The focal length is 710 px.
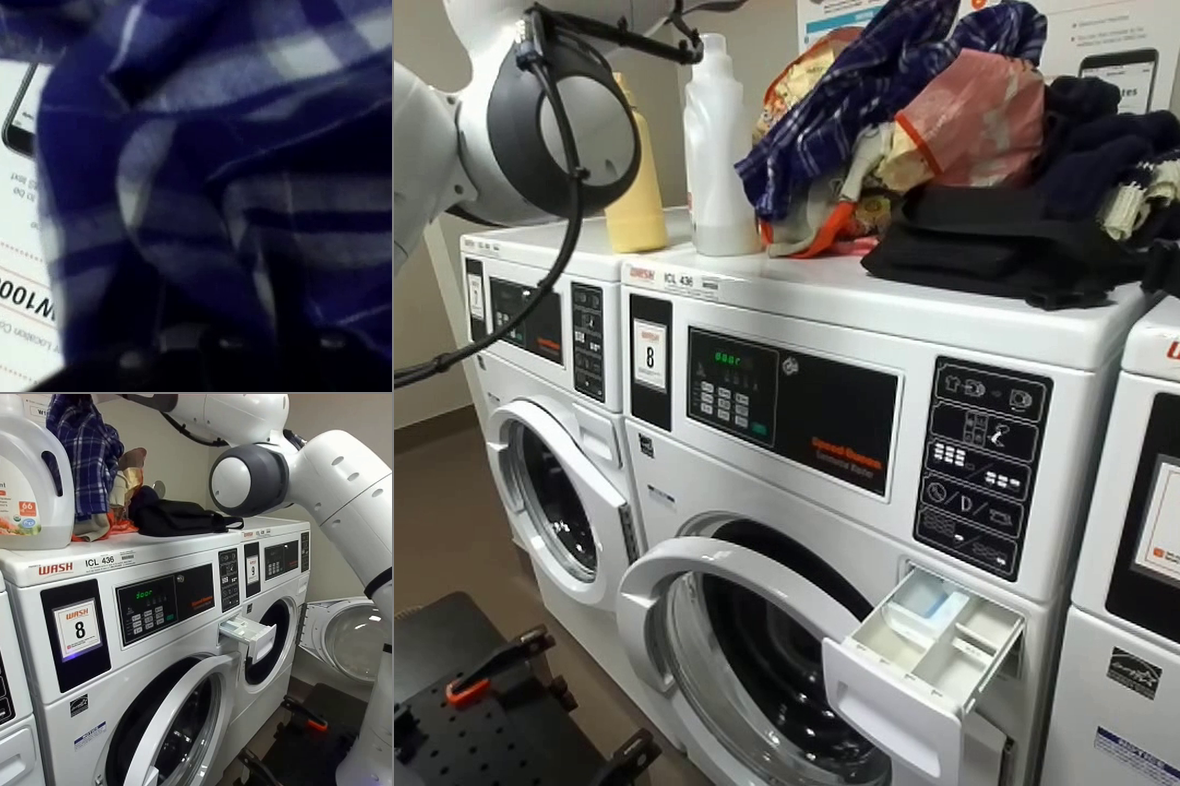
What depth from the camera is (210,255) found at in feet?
0.547

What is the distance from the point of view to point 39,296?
1.917ft

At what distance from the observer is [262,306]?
0.483 ft

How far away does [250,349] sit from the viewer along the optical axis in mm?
127

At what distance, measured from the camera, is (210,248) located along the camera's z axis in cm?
16.8

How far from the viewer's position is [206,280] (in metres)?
0.160

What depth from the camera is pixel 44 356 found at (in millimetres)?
574

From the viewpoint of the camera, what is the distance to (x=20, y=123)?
60.2 cm
